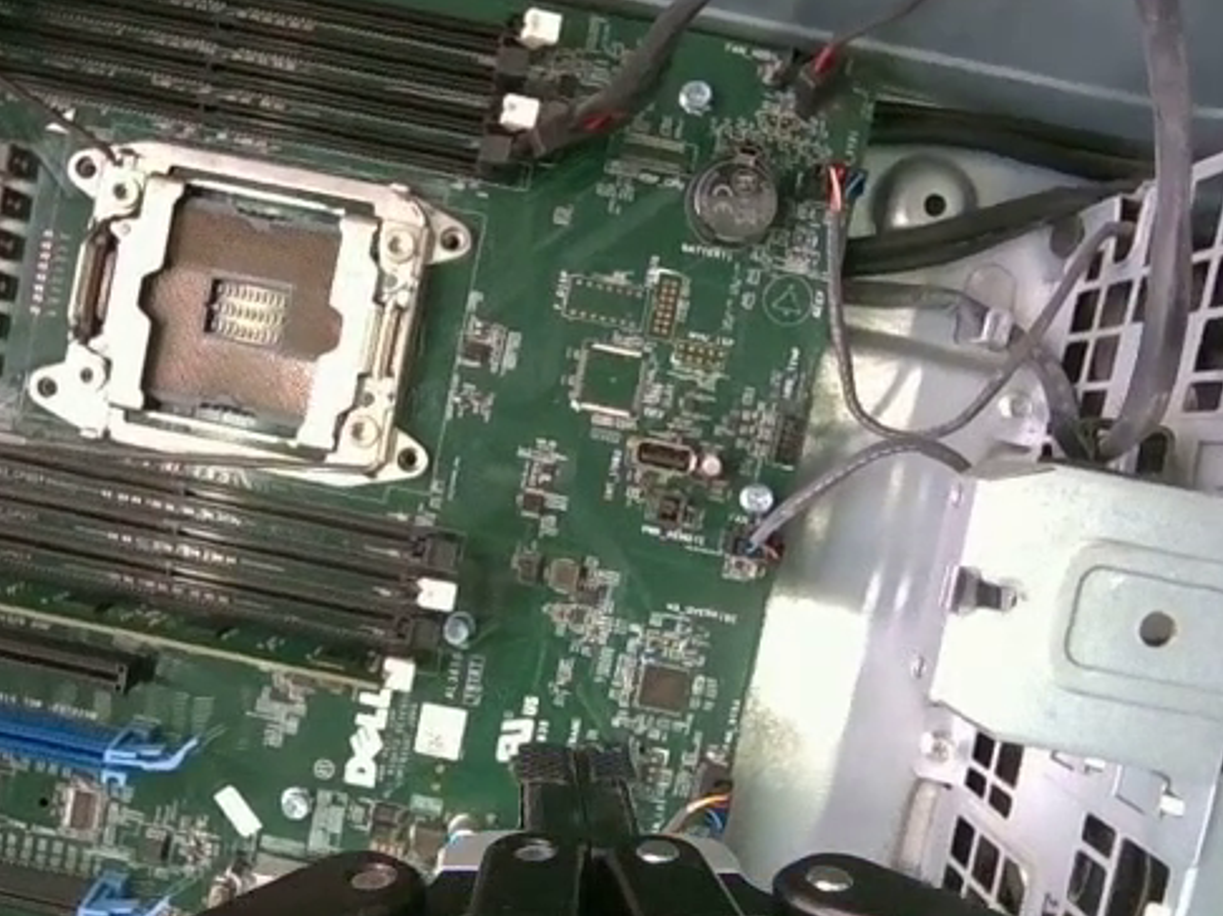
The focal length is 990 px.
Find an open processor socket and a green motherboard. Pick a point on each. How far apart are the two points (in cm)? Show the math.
Open processor socket: at (247, 303), depth: about 24.9 cm
Green motherboard: at (595, 366), depth: about 25.1 cm
Gap across the image: about 8.9 cm
Depth gap = 25.1 - 24.9 = 0.2 cm
Straight-line distance = sqrt(gap across the image^2 + depth gap^2) = sqrt(8.9^2 + 0.2^2) = 8.9 cm
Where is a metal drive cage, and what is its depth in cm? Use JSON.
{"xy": [1123, 620], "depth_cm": 17.1}
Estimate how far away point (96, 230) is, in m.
0.246
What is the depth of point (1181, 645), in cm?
17.1
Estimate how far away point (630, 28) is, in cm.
24.8
